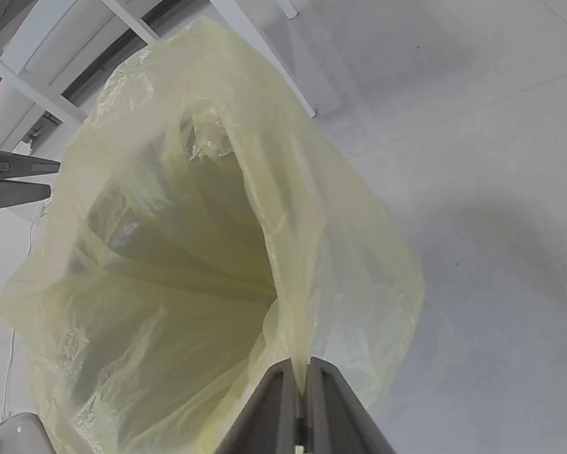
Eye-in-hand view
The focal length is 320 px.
Point (333, 120) is how far from the camera, in millimeters? Number only. Answer: 470
Farther one, point (417, 389) or point (415, 177)? Answer: point (415, 177)
point (501, 122) vs point (504, 321), which is further away Answer: point (501, 122)
Depth of point (393, 160) from the viewer, in millimeters? Number only. Answer: 390
